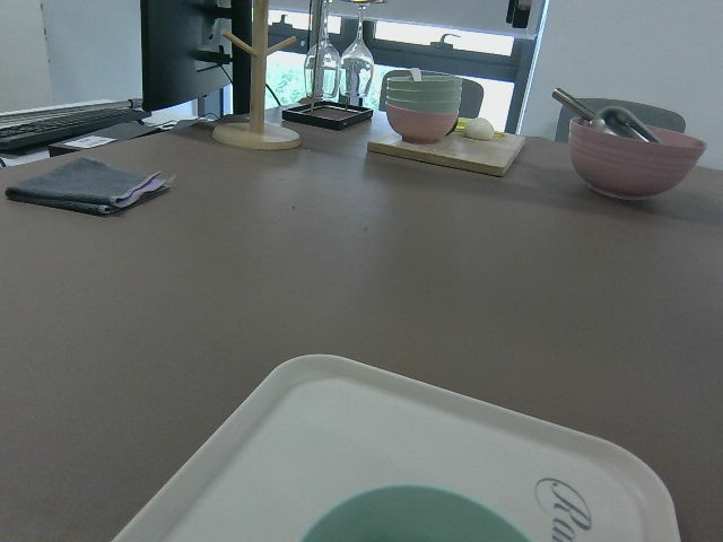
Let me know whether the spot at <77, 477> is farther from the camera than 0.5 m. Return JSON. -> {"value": false}
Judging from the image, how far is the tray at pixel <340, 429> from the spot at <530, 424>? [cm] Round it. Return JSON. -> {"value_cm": 11}
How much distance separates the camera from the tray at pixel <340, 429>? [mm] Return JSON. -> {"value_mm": 285}
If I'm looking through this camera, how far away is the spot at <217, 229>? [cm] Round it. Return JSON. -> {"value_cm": 52}
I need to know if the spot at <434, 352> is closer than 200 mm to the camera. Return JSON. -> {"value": false}
